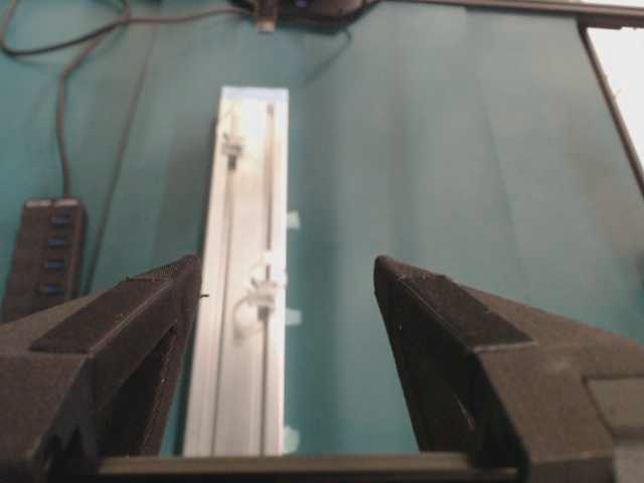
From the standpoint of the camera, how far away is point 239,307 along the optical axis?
45.3 centimetres

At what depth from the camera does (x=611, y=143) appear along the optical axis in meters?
0.614

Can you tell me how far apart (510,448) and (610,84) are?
2.260 ft

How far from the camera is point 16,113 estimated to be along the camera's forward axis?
585mm

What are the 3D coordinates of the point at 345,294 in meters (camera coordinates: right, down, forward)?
(0.028, 0.043, 0.488)

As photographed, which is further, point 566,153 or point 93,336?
point 566,153

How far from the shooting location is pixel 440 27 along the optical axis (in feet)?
2.306

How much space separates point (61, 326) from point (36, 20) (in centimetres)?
66.9

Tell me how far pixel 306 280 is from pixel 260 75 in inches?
9.54

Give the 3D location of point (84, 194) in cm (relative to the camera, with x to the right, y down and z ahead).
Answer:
(-18.7, -3.5, 53.1)

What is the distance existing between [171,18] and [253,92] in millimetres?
165

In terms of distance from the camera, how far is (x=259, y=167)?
0.536 metres

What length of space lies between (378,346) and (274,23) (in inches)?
15.22

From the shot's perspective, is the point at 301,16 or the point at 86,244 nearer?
the point at 86,244

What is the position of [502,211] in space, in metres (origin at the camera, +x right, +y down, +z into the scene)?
(0.166, -0.022, 0.550)

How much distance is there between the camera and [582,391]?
80 millimetres

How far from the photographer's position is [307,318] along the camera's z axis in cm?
47.3

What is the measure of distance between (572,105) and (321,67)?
0.255 meters

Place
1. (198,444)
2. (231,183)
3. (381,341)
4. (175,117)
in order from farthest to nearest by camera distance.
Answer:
(175,117)
(231,183)
(381,341)
(198,444)

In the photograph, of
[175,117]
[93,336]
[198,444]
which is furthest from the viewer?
[175,117]

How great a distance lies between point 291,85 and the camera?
2.062ft

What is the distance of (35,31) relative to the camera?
659 millimetres
